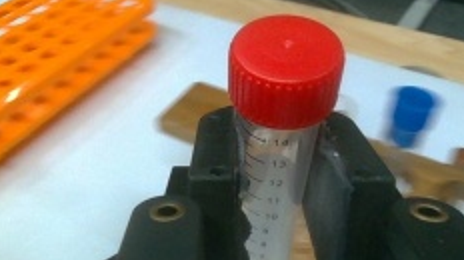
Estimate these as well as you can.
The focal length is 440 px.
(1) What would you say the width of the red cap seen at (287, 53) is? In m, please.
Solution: 0.016 meters
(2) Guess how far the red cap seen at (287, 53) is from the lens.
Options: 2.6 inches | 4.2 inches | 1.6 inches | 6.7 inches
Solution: 2.6 inches
